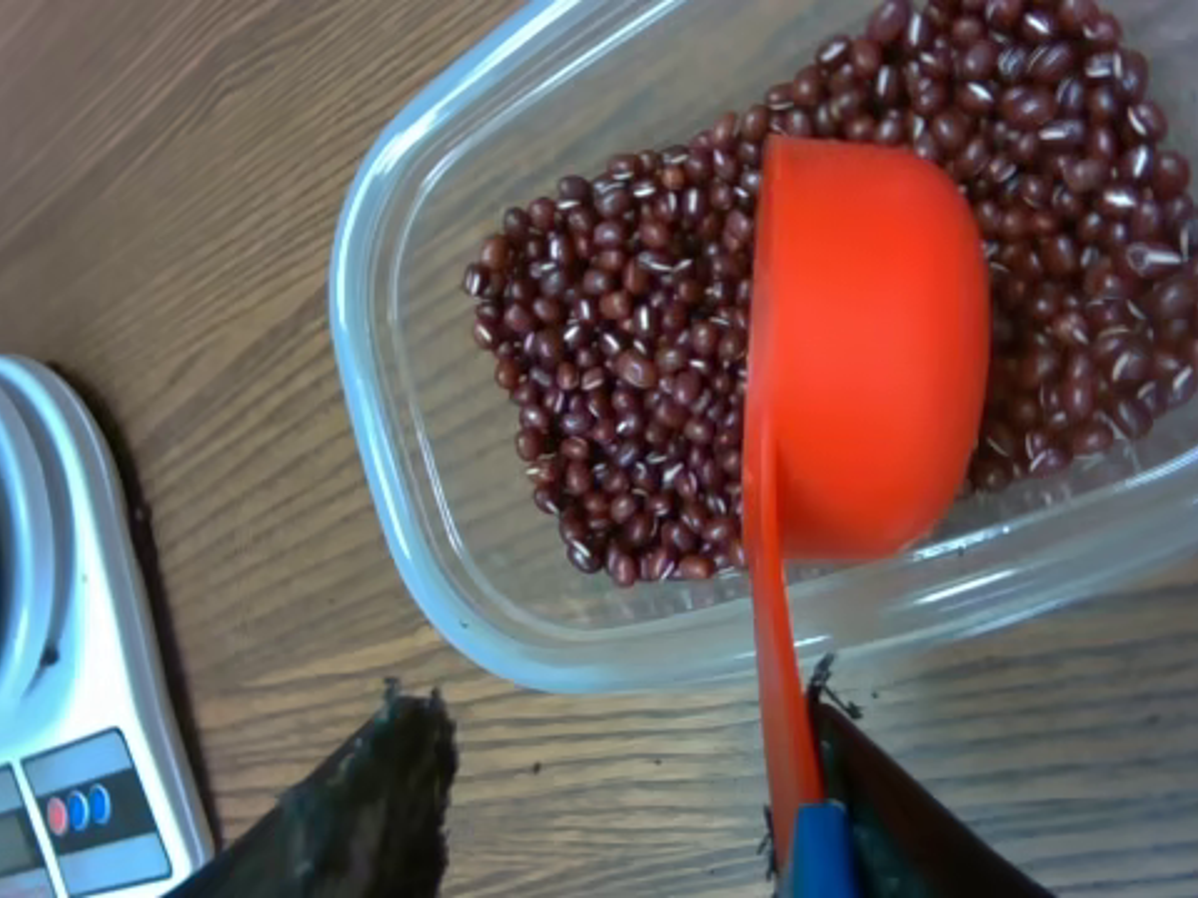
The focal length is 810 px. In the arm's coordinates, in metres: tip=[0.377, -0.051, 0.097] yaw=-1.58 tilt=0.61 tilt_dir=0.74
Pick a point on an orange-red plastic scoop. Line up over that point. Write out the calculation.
Orange-red plastic scoop: at (869, 290)
Going straight down, the gripper lands at: (720, 672)
Error right in the picture ≈ 0.022 m
Error up in the picture ≈ 0.057 m
Picture right, in the arm's axes = (cos(yaw), sin(yaw)) = (cos(-1.58), sin(-1.58)) = (-0.009, -1.000)
Picture up, in the arm's axes = (-sin(yaw), cos(yaw)) = (1.000, -0.009)
Move = error right × picture right + error up × picture up = 0.022 × (-0.009, -1.000) + 0.057 × (1.000, -0.009) = (0.057, -0.023) m
Target = tip + move = (0.377, -0.051) + (0.057, -0.023) = (0.434, -0.074) m
Distance to move = √(0.057² + (-0.023)²) = 0.061 m
Lined up before moving (within 0.02 m)? 0.061 ≥ 0.02, so no
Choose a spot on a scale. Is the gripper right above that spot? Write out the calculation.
Scale: at (66, 811)
Going straight down, the gripper lands at: (720, 672)
Error right in the picture ≈ -0.275 m
Error up in the picture ≈ -0.102 m
Picture right, in the arm's axes = (cos(yaw), sin(yaw)) = (cos(-1.58), sin(-1.58)) = (-0.009, -1.000)
Picture up, in the arm's axes = (-sin(yaw), cos(yaw)) = (1.000, -0.009)
Move = error right × picture right + error up × picture up = -0.275 × (-0.009, -1.000) + (-0.102) × (1.000, -0.009) = (-0.100, 0.276) m
Target = tip + move = (0.377, -0.051) + (-0.100, 0.276) = (0.277, 0.225) m
Distance to move = √((-0.100)² + 0.276²) = 0.294 m
Lined up (within 0.02 m)? 0.294 ≥ 0.02, so no
